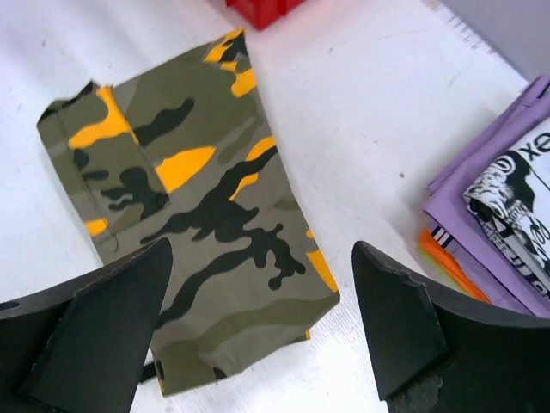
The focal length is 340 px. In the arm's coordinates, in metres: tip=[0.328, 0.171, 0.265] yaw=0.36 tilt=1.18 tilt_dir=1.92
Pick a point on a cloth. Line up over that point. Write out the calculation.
Cloth: at (165, 154)
Going straight down, the gripper lands at: (264, 286)
Offset right in the picture ≈ -0.113 m
Offset up in the picture ≈ 0.144 m
Picture right, in the arm's axes = (cos(yaw), sin(yaw)) = (cos(0.36), sin(0.36)) = (0.936, 0.352)
Picture up, in the arm's axes = (-sin(yaw), cos(yaw)) = (-0.352, 0.936)
Move = offset right * picture right + offset up * picture up = -0.113 * (0.936, 0.352) + 0.144 * (-0.352, 0.936) = (-0.156, 0.095) m
Target = tip + move = (0.328, 0.171) + (-0.156, 0.095) = (0.172, 0.266) m
Distance to move = sqrt((-0.156)^2 + 0.095^2) = 0.183 m
Lined up before the move (within 0.02 m)? 0.183 >= 0.02, so no
